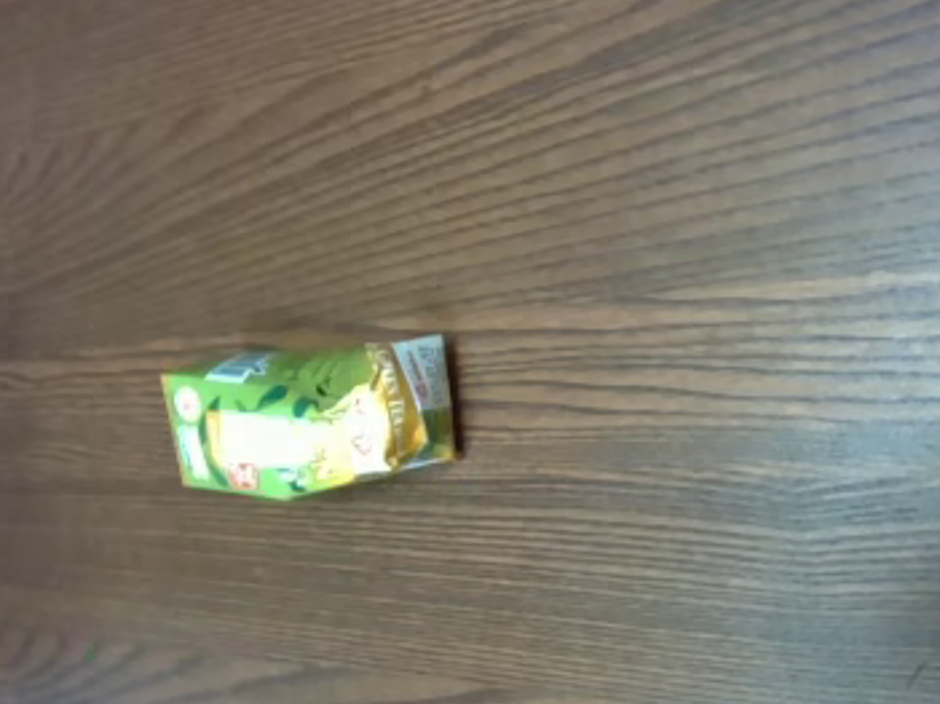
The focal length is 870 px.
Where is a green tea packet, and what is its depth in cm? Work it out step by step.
Position in the image: (301, 421)
Opposite edges: (303, 352), (316, 491)
Apparent size = sqrt((316 - 303)^2 + (491 - 352)^2) = 140 px
Actual size: about 6.3 cm
Distance from the camera = focal length * actual size / apparent size = 870 * 6.3 / 140 = 39.1 cm
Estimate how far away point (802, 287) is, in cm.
31.8
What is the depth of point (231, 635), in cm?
44.2
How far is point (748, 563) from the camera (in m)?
0.33
